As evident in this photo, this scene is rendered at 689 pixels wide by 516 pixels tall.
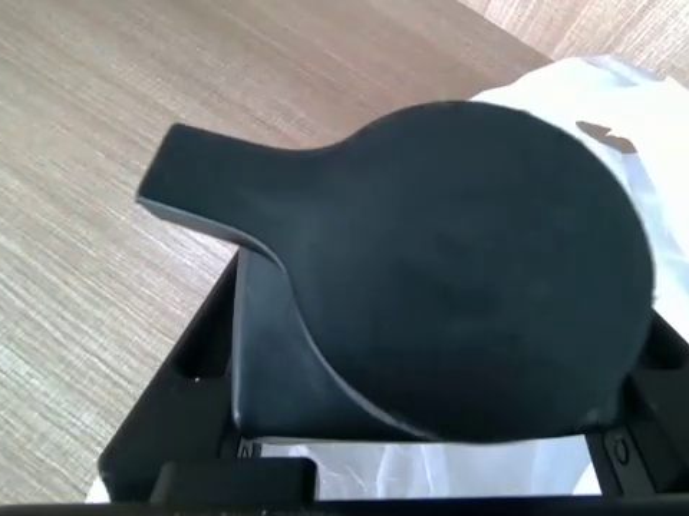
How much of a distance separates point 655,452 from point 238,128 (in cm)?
25.9

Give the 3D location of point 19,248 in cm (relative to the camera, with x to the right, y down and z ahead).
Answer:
(-16.5, -0.5, 24.2)

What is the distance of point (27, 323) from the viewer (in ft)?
0.765

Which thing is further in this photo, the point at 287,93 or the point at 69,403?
the point at 287,93

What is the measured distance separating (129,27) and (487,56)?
0.227 meters

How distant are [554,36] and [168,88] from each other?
269 millimetres

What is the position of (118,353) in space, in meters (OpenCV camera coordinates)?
(-0.111, 0.047, 0.233)

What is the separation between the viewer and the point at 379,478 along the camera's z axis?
0.236 meters

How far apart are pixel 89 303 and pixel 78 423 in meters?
0.057

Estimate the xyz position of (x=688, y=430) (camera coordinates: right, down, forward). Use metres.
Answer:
(0.053, 0.027, 0.068)

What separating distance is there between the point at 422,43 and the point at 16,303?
279mm

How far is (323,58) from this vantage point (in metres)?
0.294

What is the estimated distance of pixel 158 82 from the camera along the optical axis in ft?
0.907

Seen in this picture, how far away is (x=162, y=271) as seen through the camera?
246 millimetres

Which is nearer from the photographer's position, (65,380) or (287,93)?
(65,380)

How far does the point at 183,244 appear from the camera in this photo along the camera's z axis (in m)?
0.252

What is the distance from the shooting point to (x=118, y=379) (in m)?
0.230

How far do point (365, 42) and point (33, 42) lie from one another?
19.6cm

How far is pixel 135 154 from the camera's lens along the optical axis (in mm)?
264

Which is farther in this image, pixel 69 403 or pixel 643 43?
pixel 643 43

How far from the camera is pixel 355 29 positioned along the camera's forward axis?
11.91 inches
